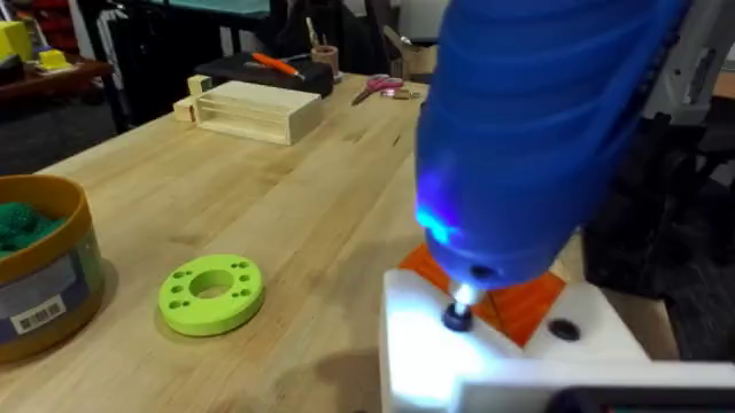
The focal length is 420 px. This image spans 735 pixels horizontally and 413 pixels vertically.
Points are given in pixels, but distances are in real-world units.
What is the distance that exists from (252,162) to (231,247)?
0.201 m

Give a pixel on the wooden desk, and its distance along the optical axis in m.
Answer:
(231, 195), 0.534 m

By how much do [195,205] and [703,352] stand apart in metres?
1.492

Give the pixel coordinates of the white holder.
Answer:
(505, 356)

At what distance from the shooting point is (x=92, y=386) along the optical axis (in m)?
0.307

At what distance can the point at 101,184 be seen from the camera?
55.0 cm

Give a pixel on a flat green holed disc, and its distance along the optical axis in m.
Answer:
[209, 291], 0.386 m

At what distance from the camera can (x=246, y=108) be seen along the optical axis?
68.5cm

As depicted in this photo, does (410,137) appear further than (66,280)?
Yes

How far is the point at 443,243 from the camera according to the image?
99mm

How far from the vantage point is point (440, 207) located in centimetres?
9.1

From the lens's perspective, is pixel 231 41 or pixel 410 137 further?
pixel 231 41

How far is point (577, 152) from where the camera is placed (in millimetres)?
77

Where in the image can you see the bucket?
(40, 275)

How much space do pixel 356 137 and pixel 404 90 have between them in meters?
0.268

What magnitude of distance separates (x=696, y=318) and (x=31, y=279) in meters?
1.728

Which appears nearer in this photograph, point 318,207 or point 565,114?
point 565,114

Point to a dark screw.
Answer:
[458,319]

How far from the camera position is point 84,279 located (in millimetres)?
334

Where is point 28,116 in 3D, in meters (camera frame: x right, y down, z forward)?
(-2.305, -0.650, 2.866)

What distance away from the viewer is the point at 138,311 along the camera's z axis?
36.9cm

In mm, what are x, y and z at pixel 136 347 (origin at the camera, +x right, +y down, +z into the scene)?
(-184, 110, 337)
